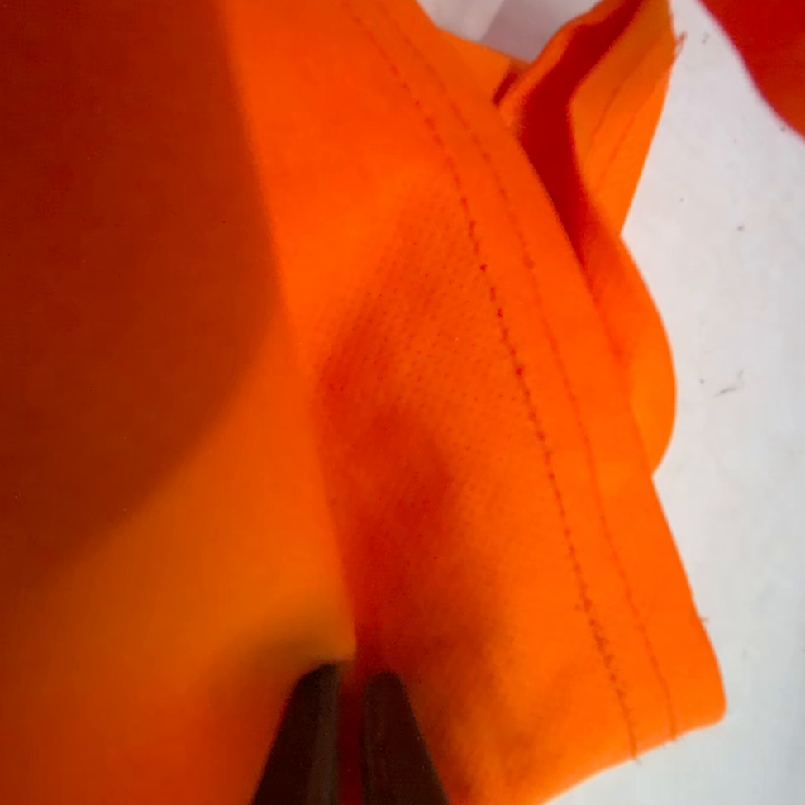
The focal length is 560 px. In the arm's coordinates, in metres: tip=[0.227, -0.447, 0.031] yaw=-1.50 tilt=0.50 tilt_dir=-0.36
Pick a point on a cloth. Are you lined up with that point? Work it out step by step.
Cloth: at (435, 328)
Spot straight below the gripper: (359, 704)
Offset right in the image ≈ 0.010 m
Offset up in the image ≈ 0.059 m
Image right, in the arm's axes = (cos(yaw), sin(yaw)) = (cos(-1.50), sin(-1.50)) = (0.071, -0.997)
Image up, in the arm's axes = (-sin(yaw), cos(yaw)) = (0.997, 0.071)
Move = offset right · image right + offset up · image up = 0.010 · (0.071, -0.997) + 0.059 · (0.997, 0.071) = (0.060, -0.006) m
Goal = tip + move = (0.227, -0.447) + (0.060, -0.006) = (0.287, -0.453) m
Length of the move = √(0.060² + (-0.006)²) = 0.060 m
Lined up (within 0.02 m)? 0.060 ≥ 0.02, so no
